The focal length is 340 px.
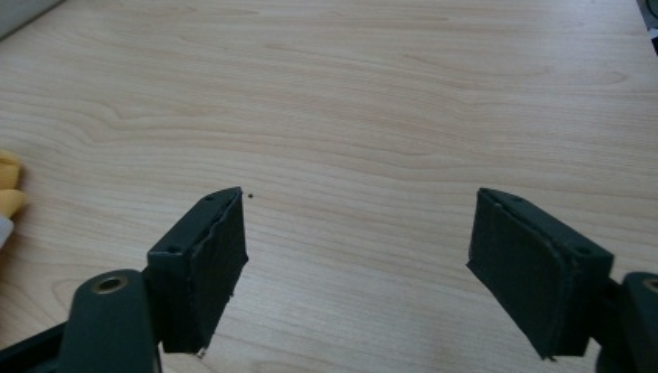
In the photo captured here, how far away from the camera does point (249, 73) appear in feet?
0.87

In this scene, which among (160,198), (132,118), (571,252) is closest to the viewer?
(571,252)

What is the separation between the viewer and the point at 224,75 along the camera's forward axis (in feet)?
0.87

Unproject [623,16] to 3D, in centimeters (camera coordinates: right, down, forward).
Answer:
(21.9, -12.6, 25.0)

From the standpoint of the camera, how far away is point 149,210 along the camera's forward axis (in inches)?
7.57

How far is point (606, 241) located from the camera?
0.15 m

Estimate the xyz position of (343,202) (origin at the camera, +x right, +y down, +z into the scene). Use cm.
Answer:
(0.8, 0.9, 17.9)

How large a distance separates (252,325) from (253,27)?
0.27 m

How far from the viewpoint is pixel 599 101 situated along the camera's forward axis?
0.659 ft

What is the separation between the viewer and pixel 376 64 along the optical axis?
0.823 feet

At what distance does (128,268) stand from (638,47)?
34.3 centimetres

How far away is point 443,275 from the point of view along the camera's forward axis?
0.15 metres

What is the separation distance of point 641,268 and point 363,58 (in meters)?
0.20

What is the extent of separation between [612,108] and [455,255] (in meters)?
0.14

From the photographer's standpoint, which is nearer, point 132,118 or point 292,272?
point 292,272

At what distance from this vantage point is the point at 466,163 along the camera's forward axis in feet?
0.61

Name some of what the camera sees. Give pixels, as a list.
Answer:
- cloth [11,187]

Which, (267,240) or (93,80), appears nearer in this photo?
(267,240)
